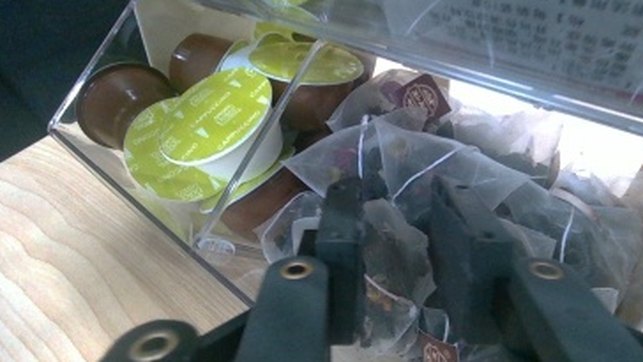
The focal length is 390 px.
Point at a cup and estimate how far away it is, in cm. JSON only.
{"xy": [128, 85], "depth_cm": 20.1}
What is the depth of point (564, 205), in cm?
13.1
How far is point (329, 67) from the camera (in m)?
0.169
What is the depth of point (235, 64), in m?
0.184
